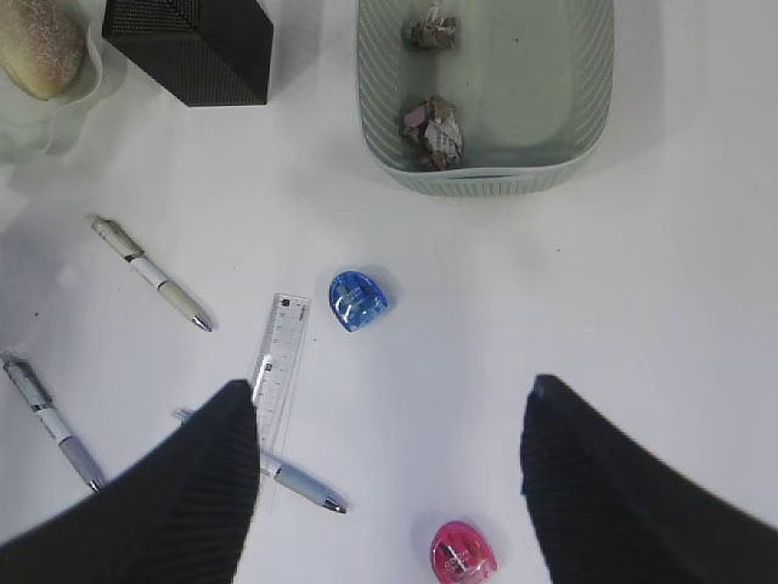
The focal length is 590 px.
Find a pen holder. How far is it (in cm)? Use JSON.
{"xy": [207, 49], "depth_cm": 40.4}
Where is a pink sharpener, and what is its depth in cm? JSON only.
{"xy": [460, 552], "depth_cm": 38.6}
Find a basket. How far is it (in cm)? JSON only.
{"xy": [525, 78], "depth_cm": 44.5}
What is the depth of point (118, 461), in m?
0.46
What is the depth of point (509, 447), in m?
0.41
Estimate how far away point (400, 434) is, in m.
0.42
